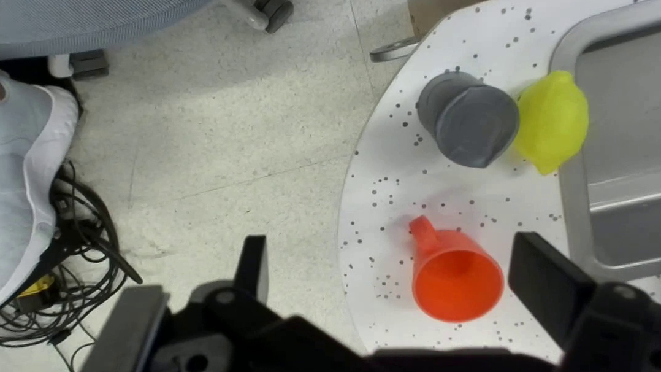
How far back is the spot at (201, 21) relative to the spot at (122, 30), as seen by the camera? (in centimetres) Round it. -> 43
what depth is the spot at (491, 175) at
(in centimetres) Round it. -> 31
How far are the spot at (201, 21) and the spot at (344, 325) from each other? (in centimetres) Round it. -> 73
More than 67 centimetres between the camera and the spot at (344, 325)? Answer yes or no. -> yes
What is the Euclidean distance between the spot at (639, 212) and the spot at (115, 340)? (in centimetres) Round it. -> 40
